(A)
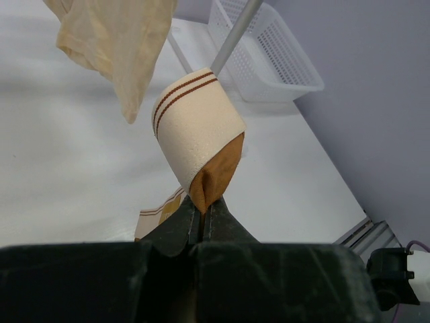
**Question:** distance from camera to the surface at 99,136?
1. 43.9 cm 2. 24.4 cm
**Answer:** 1

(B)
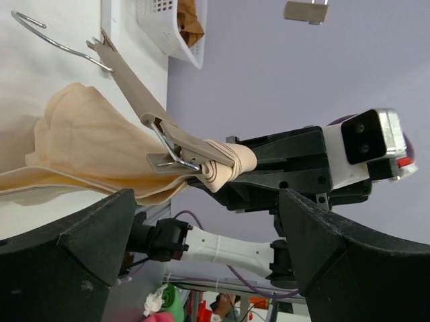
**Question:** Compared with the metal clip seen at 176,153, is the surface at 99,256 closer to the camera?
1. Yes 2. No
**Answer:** 1

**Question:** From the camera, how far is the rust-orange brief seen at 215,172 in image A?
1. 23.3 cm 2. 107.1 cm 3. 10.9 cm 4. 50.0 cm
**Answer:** 3

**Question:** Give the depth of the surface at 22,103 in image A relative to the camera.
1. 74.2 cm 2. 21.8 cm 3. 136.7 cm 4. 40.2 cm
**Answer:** 4

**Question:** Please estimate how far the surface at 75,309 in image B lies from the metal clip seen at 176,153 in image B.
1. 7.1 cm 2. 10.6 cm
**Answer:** 2

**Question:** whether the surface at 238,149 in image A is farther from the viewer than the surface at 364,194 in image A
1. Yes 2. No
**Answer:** 2

